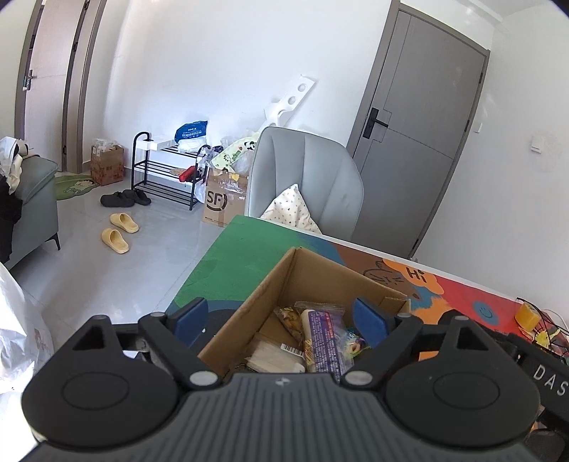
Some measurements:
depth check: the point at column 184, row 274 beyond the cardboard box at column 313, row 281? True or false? true
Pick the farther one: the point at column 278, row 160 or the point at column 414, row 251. point at column 414, row 251
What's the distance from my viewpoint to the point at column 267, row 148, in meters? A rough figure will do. 0.82
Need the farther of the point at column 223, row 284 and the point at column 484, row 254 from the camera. point at column 484, row 254
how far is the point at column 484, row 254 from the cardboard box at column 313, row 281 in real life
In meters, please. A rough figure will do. 1.40
